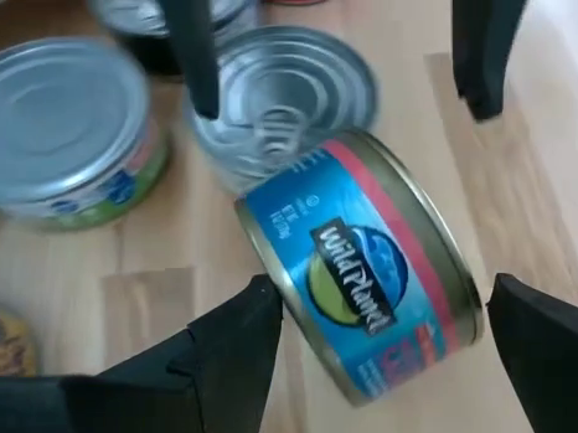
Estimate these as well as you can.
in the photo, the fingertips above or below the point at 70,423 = above
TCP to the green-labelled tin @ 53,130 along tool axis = 8 centimetres
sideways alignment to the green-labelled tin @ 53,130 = left: 14 centimetres
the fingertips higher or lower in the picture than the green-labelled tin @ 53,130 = lower
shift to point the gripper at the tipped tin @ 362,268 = left: 1 centimetre, up: 1 centimetre
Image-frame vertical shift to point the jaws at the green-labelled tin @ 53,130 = up
